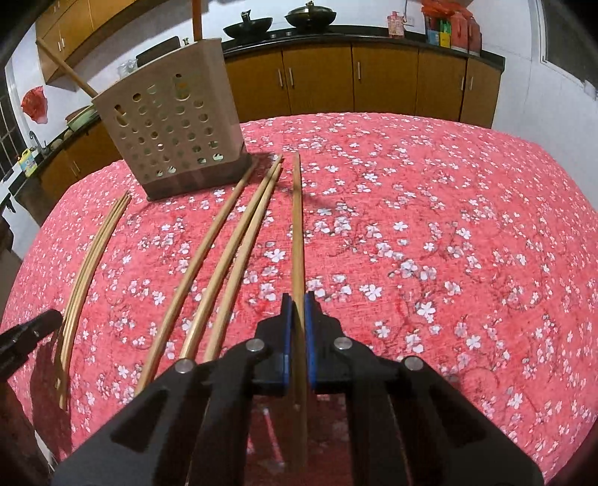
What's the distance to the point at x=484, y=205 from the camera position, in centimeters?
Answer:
16.3 cm
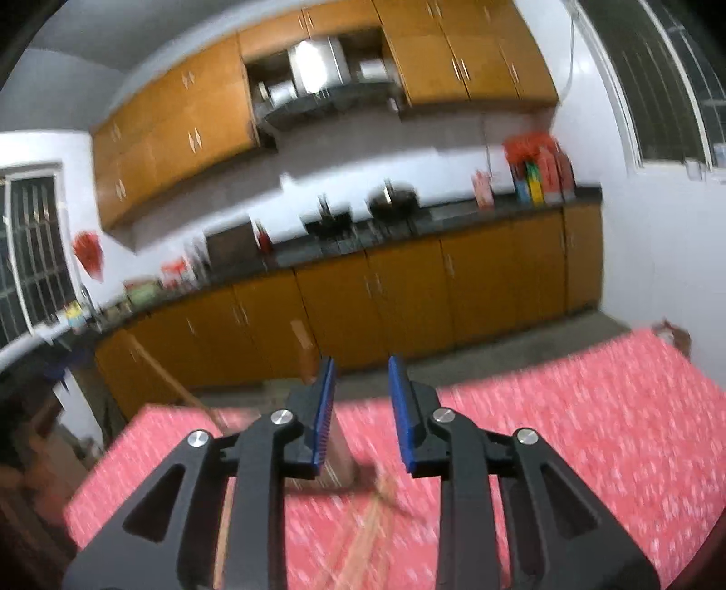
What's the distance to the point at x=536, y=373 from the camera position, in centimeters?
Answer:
40.5 cm
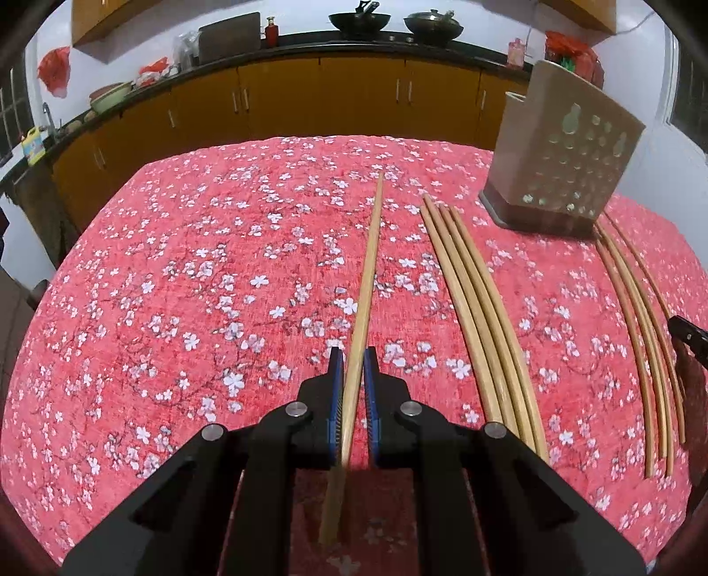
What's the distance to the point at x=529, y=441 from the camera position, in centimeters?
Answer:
9.4 cm
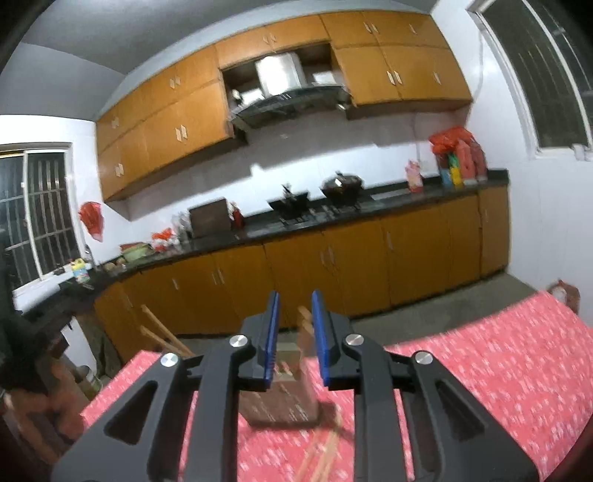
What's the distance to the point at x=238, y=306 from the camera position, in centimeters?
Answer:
156.4 cm
